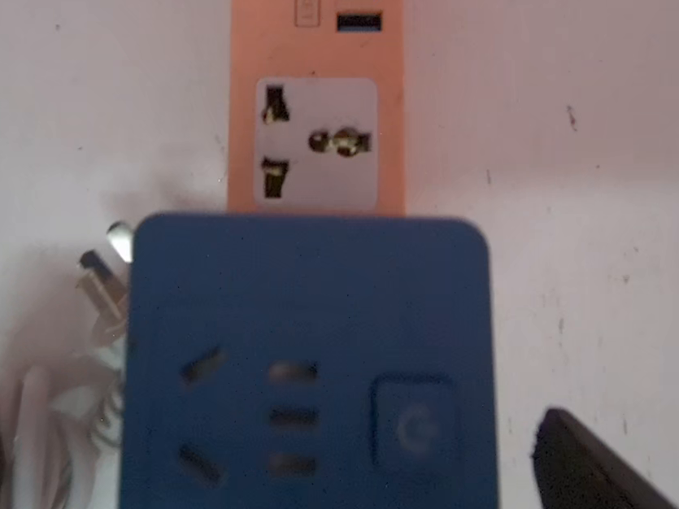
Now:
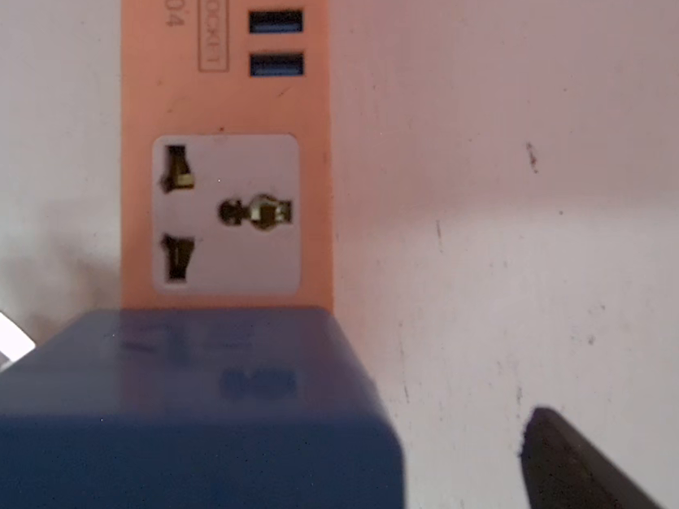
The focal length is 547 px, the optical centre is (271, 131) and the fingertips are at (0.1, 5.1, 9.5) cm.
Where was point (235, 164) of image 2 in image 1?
[324, 102]
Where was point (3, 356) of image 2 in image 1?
[120, 263]
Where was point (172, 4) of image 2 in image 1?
out of view
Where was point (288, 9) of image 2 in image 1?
out of view
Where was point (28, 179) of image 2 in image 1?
[135, 128]
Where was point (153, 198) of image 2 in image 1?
[255, 128]
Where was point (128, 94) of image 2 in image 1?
[236, 44]
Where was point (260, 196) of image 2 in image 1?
[344, 128]
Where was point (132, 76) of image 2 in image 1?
[243, 25]
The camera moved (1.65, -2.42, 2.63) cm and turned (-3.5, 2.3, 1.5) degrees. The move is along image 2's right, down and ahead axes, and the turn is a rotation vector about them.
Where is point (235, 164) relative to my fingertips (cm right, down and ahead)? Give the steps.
Match in image 1: (324, 102)
Lens distortion: small
With the camera's turn undone = (324, 102) rotated by (3.5, -2.3, -1.5) degrees = (301, 67)
Shift in y = 67 - 164 = -97 px
Pixels from centre = 67 - 131 = -64 px
Depth = (focal length * move down - pixels from centre * move ahead) / shift = (547 * (-2.42) - (-64) * 2.63) / (-97) = (-1323.74 - (-168.32)) / (-97) = -1155.42 / (-97) = 11.9 cm
Right of the camera = (x - centre x) * depth / focal length = (235 - 271) * 11.9 / 547 = -0.8 cm
Down from the camera = (y - centre y) * depth / focal length = (164 - 131) * 11.9 / 547 = 0.7 cm
From the fingertips = (right, down, depth) - fingertips = (-0.8, 0.7, 11.9) - (0.1, 5.1, 9.5) = (-0.9, -4.4, 2.4) cm
Is that point where the fingertips would close? no
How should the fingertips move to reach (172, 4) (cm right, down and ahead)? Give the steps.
Match in image 1: out of view, so can't triangulate
Estimated depth ≈ 11.8 cm
Right of the camera ≈ -2.1 cm
Down from the camera ≈ -2.5 cm
From the fingertips = (right, down, depth) - fingertips = (-2.1, -2.5, 11.8) - (0.1, 5.1, 9.5) = (-2.2, -7.6, 2.3) cm
Is that point where the fingertips would close? no
